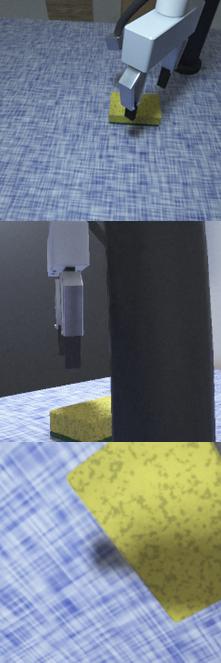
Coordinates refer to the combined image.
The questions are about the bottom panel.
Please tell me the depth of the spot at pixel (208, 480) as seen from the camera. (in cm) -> approximately 12.4 cm
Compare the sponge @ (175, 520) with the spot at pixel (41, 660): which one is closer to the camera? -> the sponge @ (175, 520)
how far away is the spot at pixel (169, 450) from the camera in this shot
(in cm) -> approximately 12.2 cm
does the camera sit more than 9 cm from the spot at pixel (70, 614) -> yep
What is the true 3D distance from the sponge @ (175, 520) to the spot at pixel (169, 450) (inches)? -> approximately 1.4 in
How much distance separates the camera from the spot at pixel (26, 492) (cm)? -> approximately 17.6 cm
